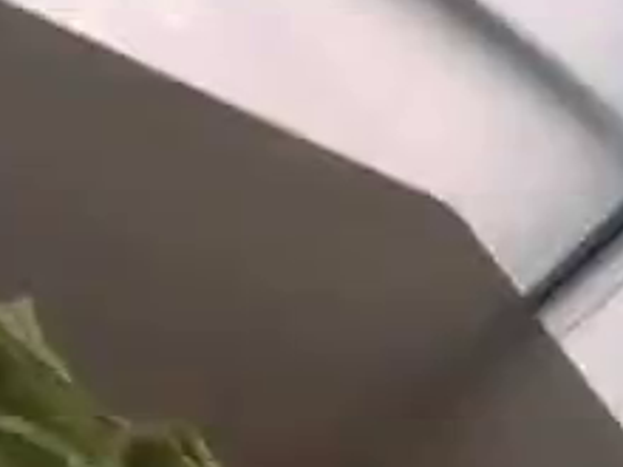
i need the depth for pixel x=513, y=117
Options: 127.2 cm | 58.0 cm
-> 127.2 cm
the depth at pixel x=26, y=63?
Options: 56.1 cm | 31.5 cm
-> 56.1 cm
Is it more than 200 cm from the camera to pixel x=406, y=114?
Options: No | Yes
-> No
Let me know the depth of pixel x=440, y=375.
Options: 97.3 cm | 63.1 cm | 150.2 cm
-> 63.1 cm
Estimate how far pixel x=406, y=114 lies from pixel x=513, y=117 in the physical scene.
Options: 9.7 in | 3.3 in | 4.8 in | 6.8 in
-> 6.8 in
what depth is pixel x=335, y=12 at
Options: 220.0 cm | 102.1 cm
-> 102.1 cm
